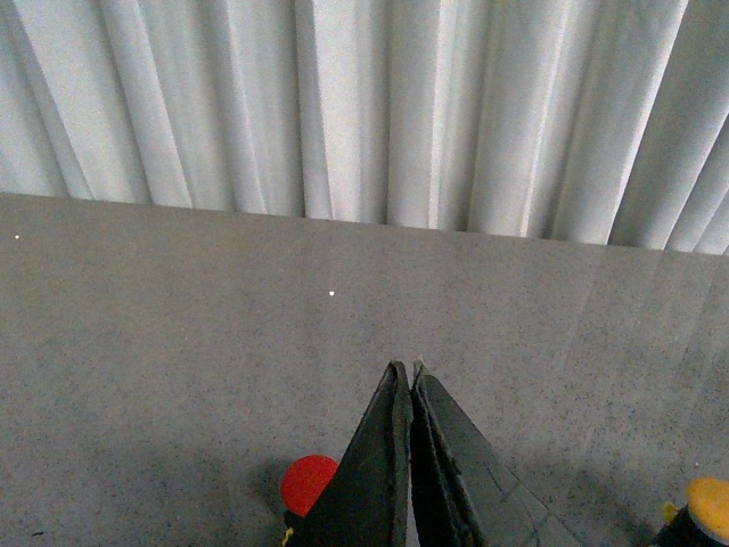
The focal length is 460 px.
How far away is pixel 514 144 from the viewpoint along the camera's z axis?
2.028 feet

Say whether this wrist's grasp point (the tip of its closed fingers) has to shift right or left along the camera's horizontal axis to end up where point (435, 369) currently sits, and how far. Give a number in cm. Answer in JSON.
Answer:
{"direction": "right", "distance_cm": 6.1}

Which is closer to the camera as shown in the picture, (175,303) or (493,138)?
(175,303)

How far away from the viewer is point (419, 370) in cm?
9.8

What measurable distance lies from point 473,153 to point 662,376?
0.385 m

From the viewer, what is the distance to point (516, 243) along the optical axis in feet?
2.293

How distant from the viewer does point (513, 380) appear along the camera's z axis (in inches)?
17.12

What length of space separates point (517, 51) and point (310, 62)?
0.259 meters

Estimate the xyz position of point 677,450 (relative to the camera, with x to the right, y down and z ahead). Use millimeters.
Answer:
(253, 138, 365)

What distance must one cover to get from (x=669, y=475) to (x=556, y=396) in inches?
3.99

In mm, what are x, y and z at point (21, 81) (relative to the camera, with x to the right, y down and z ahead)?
(-515, -298, 676)

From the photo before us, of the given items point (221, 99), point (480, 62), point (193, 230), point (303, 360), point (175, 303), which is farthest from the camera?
point (193, 230)

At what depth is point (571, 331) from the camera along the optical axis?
0.504 meters

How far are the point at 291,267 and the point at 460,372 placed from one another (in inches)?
11.16

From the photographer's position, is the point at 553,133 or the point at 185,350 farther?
the point at 553,133

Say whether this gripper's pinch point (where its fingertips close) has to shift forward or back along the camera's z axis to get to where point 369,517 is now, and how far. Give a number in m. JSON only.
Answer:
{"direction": "back", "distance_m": 0.043}

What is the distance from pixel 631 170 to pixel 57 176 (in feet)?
2.972

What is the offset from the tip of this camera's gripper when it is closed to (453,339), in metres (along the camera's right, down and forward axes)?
(0.088, 0.042, 0.389)

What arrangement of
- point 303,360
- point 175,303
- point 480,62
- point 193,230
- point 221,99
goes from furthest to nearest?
point 193,230 > point 221,99 > point 480,62 > point 175,303 > point 303,360

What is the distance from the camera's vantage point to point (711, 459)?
1.171ft

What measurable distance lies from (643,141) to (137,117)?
2.359ft

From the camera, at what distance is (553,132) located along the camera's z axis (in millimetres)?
623

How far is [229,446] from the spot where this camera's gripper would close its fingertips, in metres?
0.314

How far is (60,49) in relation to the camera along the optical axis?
2.043 feet

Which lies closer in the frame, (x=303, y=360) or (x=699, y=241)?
(x=303, y=360)

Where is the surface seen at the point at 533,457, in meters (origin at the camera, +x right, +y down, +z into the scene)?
(0.135, 0.141, 0.359)

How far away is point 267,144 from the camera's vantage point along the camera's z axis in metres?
0.686
